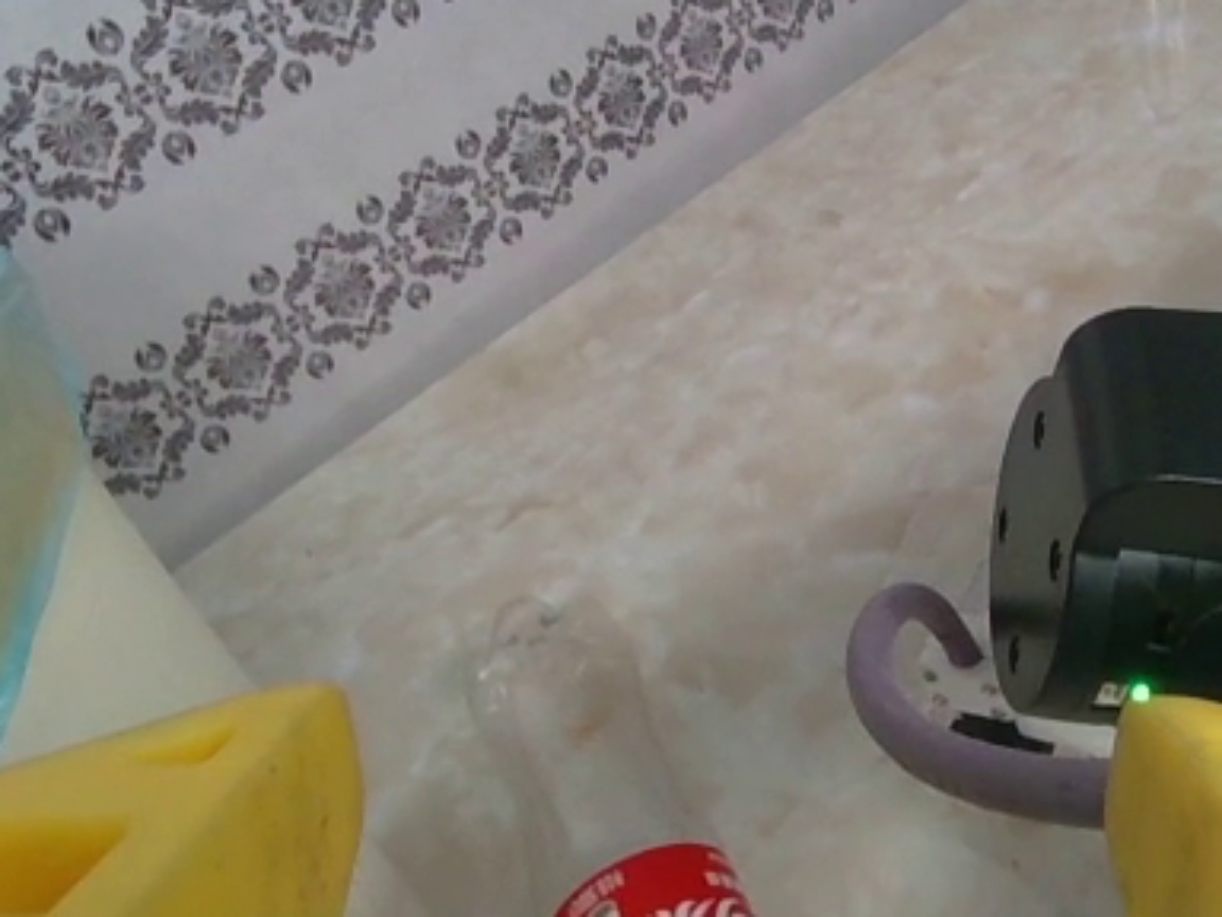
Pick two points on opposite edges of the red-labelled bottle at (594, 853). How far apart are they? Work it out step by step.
Physical size ~ 6.0 cm
Edge pixels: (533, 880), (691, 812)
Size in pixels = sqrt((691 - 533)**2 + (880 - 812)**2) = 172 px
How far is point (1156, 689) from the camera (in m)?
0.187
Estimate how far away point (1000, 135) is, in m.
0.686
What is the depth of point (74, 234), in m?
0.525
